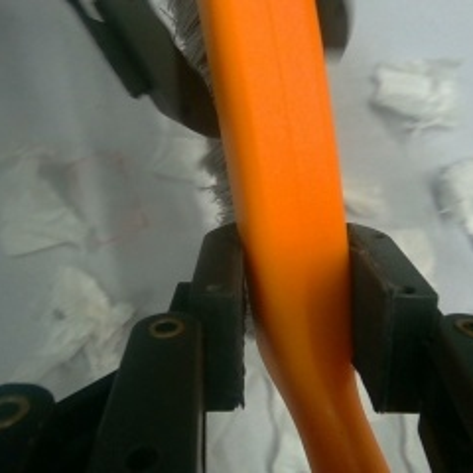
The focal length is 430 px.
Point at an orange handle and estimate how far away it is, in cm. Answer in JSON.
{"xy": [267, 60], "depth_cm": 7.8}
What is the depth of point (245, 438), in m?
0.175
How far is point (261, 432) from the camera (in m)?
0.176
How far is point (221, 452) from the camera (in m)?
0.172
